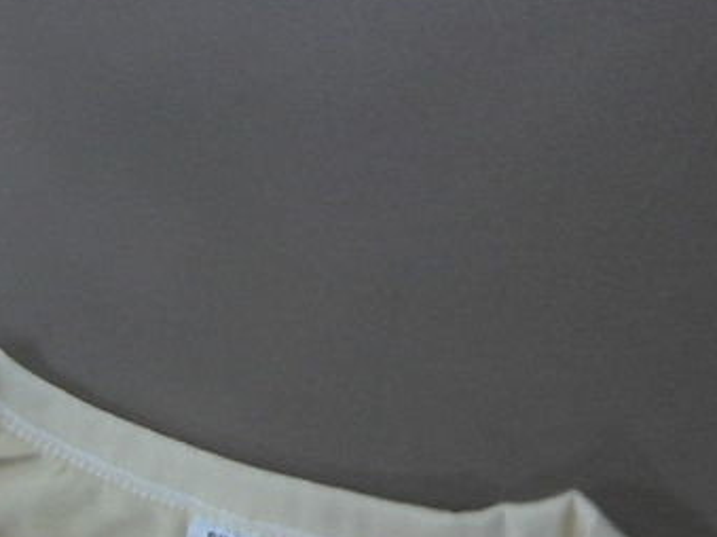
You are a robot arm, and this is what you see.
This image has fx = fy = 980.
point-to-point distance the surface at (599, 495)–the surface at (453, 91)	9.5 centimeters
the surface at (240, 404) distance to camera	24.1 centimeters
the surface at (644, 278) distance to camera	21.4 centimeters
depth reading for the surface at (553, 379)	22.0 centimeters
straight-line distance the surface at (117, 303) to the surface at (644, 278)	12.8 centimeters
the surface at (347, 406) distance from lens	23.4 centimeters
